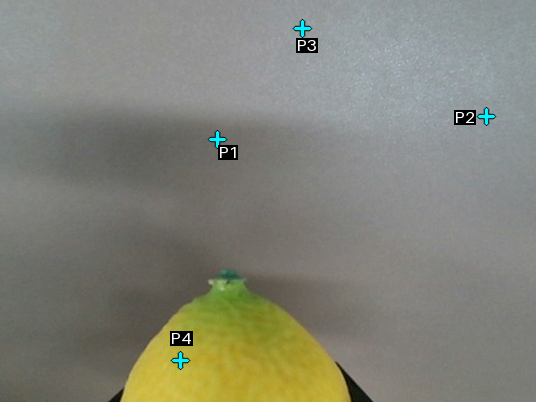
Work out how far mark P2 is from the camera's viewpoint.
about 21 centimetres

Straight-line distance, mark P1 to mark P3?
about 6 centimetres

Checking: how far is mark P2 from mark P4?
about 18 centimetres

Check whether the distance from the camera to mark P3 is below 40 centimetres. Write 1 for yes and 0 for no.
1

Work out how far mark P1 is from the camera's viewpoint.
about 22 centimetres

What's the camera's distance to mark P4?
about 10 centimetres

